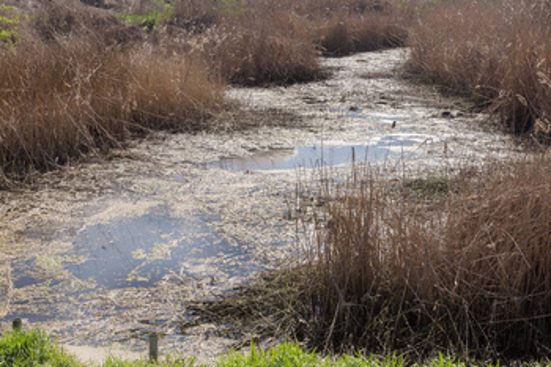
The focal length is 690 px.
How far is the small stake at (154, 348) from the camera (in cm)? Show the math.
Edge pixels: (153, 331), (153, 362)
Physical size ~ 16.7 cm
Size in the image = 362 - 331 = 31 px
Depth = focal length * physical size / size in the image = 690 * 16.7 / 31 = 371.7 cm
